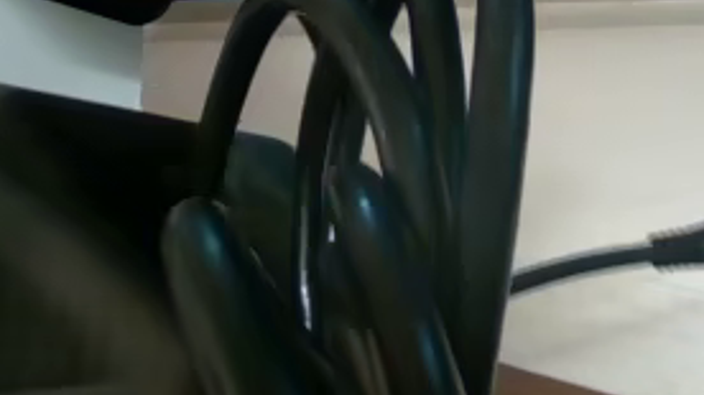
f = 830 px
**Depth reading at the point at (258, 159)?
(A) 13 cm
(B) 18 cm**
(B) 18 cm

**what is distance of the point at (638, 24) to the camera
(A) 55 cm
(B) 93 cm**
(A) 55 cm

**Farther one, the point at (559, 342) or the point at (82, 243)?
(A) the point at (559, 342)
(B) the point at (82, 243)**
(A) the point at (559, 342)

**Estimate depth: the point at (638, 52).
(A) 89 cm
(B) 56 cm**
(B) 56 cm

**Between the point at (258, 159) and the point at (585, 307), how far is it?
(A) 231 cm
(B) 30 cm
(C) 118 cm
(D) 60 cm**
(D) 60 cm

